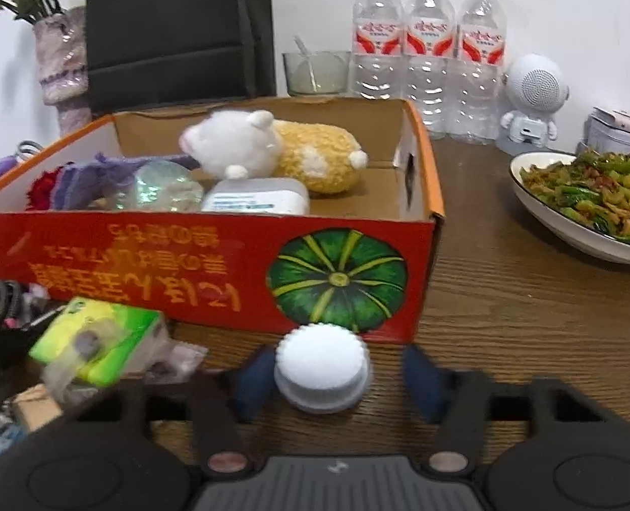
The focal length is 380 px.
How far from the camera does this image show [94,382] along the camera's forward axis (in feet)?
0.45

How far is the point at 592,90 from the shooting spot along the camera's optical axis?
383mm

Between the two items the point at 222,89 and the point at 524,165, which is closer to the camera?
the point at 524,165

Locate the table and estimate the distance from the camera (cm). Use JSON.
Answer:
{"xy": [515, 314], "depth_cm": 18.9}

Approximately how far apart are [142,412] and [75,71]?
586 mm

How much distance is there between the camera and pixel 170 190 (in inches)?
9.22

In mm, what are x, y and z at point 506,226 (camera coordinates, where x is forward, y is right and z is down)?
(268, 150, -24)

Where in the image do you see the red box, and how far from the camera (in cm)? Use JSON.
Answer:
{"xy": [197, 268], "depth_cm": 16.5}

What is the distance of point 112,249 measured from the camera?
0.17 meters

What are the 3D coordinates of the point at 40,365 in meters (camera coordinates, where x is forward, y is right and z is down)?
(0.168, -0.161, 0.062)

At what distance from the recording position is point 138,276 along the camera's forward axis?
17.6 centimetres

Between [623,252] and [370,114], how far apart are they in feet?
0.80

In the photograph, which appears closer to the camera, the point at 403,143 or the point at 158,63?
the point at 403,143

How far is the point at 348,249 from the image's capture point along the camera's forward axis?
146mm

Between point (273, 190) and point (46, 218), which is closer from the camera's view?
point (46, 218)

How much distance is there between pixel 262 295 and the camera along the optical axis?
16.8 cm

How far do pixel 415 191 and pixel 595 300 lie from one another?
140 millimetres

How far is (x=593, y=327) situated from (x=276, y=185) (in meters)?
0.21

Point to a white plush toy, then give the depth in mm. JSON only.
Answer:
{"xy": [232, 142], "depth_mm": 225}

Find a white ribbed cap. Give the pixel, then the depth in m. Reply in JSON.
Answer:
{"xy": [322, 372], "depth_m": 0.120}

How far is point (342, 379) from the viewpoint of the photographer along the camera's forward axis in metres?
0.12
